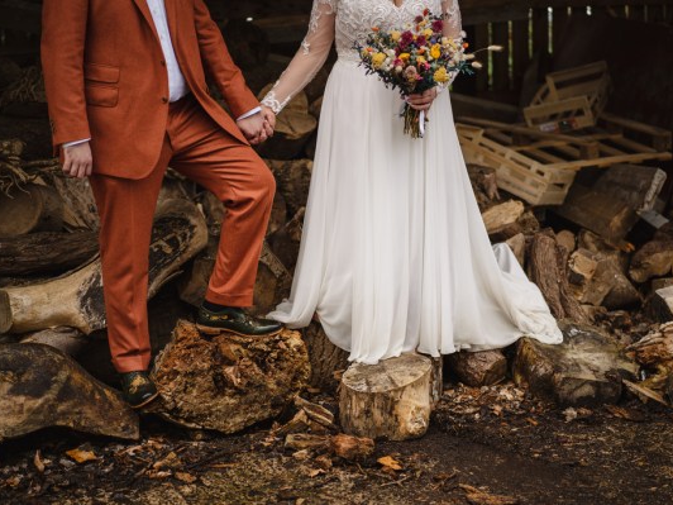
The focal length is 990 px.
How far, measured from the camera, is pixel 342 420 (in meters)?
4.95

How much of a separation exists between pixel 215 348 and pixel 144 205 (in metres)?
0.83

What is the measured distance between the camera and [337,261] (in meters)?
5.39

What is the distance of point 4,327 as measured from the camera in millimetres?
5147

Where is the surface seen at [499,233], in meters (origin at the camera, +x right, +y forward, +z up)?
(1.10, 6.70, 0.13)

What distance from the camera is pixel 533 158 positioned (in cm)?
798

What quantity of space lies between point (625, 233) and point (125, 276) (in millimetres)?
4224

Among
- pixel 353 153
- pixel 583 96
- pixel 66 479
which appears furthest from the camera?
pixel 583 96

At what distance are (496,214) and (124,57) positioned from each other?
318 cm

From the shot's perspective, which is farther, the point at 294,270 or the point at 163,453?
the point at 294,270

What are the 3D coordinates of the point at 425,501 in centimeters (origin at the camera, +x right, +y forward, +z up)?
(38, 422, -106)

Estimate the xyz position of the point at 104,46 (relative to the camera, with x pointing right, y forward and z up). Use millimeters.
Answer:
(-1031, 4401, 916)

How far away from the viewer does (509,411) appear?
5.27 m

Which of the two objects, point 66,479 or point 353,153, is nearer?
point 66,479

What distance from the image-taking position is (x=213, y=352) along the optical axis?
495 centimetres

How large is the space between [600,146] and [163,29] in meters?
4.41

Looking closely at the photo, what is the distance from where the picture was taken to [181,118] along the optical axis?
470 cm

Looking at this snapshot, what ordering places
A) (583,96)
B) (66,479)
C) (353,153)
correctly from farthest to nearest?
(583,96) > (353,153) > (66,479)

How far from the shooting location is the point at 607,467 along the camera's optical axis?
4.52 meters

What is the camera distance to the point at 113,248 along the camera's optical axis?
15.1 feet

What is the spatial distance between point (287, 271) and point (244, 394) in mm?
989

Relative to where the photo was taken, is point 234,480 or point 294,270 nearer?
point 234,480

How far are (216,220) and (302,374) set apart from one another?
1.58 meters
